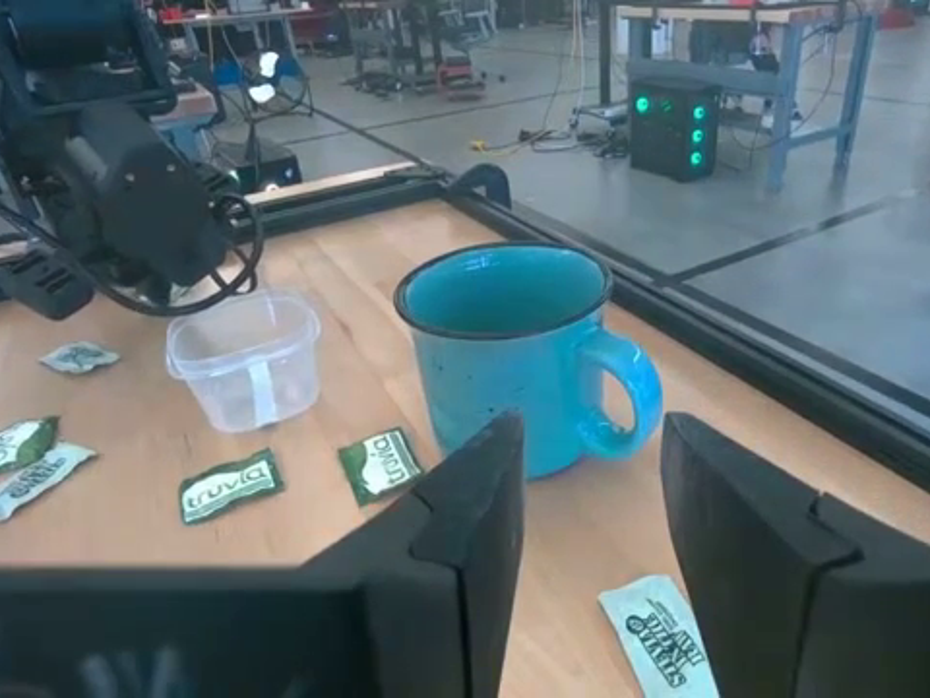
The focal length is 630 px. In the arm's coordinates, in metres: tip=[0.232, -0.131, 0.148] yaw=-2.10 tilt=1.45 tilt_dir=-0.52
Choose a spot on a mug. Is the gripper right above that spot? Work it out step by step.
Mug: at (508, 359)
Where the gripper would land: below the image
Gap right in the image: about -0.029 m
Gap up in the image: about 0.171 m
Image right, in the arm's axes = (cos(yaw), sin(yaw)) = (cos(-2.10), sin(-2.10)) = (-0.505, -0.863)
Image up, in the arm's axes = (-sin(yaw), cos(yaw)) = (0.863, -0.505)
Move = gap right * image right + gap up * image up = -0.029 * (-0.505, -0.863) + 0.171 * (0.863, -0.505) = (0.162, -0.061) m
Target = tip + move = (0.232, -0.131) + (0.162, -0.061) = (0.394, -0.192) m
Length of the move = sqrt(0.162^2 + (-0.061)^2) = 0.173 m
Lined up (within 0.02 m)? 0.173 >= 0.02, so no
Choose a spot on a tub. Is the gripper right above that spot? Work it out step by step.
Tub: at (243, 359)
Where the gripper would land: below the image
Gap right in the image: about -0.184 m
Gap up in the image: about 0.226 m
Image right, in the arm's axes = (cos(yaw), sin(yaw)) = (cos(-2.10), sin(-2.10)) = (-0.505, -0.863)
Image up, in the arm's axes = (-sin(yaw), cos(yaw)) = (0.863, -0.505)
Move = gap right * image right + gap up * image up = -0.184 * (-0.505, -0.863) + 0.226 * (0.863, -0.505) = (0.288, 0.045) m
Target = tip + move = (0.232, -0.131) + (0.288, 0.045) = (0.520, -0.086) m
Length of the move = sqrt(0.288^2 + 0.045^2) = 0.291 m
Lined up (within 0.02 m)? 0.291 >= 0.02, so no
